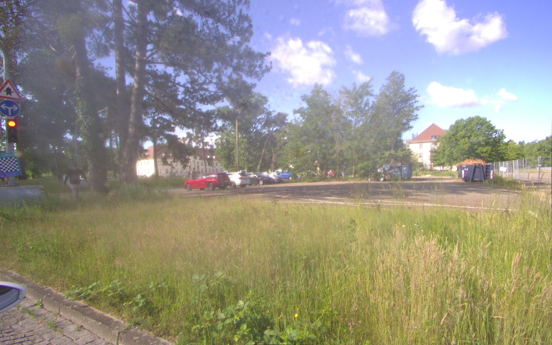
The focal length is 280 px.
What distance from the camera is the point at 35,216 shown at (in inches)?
303

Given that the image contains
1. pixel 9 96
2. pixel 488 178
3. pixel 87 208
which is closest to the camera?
pixel 87 208

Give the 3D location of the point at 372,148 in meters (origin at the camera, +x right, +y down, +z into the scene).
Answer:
(9.43, -2.73, 27.59)

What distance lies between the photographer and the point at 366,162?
27956 millimetres

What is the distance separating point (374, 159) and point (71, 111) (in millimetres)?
38091

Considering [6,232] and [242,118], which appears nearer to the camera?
[6,232]

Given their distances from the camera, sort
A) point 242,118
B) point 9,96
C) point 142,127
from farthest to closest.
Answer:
point 242,118 > point 142,127 > point 9,96

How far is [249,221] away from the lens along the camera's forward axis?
19.1 ft

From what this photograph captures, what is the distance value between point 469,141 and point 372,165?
164 feet

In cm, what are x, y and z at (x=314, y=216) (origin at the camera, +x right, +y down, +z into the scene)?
(81, 78, 601)

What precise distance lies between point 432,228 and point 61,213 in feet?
31.6

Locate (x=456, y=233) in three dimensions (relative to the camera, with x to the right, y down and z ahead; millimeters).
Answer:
(2845, 840, 4461)

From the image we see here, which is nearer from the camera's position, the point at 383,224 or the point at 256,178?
the point at 383,224

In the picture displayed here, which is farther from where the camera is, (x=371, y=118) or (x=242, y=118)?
(x=371, y=118)

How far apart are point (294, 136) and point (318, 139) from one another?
15.6 feet

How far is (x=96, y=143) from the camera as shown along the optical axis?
13178 millimetres

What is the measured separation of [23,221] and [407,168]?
2958cm

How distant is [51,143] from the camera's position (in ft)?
99.6

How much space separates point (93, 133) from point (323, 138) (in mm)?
24351

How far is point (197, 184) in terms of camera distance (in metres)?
24.3

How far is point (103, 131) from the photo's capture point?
1373cm

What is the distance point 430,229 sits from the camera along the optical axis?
171 inches

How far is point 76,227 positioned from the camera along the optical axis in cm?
646
